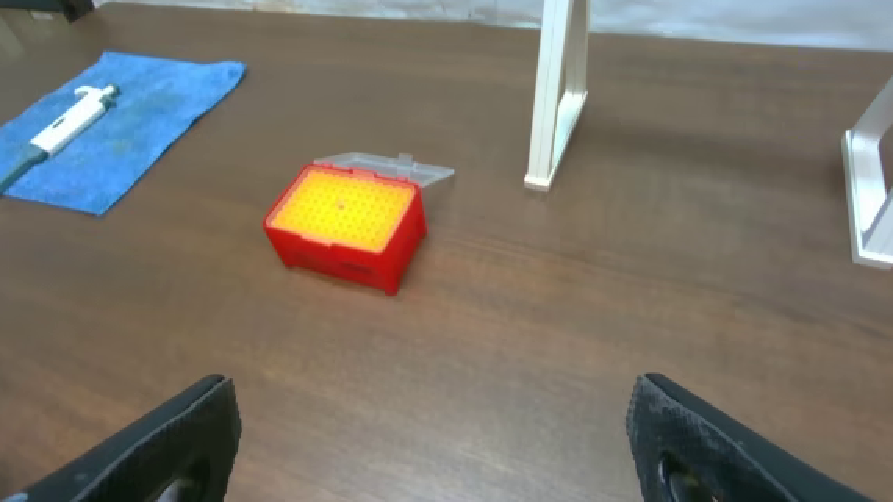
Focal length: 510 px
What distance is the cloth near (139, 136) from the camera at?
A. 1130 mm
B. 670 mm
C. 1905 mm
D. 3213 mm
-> B. 670 mm
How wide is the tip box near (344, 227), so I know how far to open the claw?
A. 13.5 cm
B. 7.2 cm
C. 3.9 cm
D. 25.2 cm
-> A. 13.5 cm
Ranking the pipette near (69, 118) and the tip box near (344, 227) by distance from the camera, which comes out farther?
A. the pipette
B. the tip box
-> A. the pipette
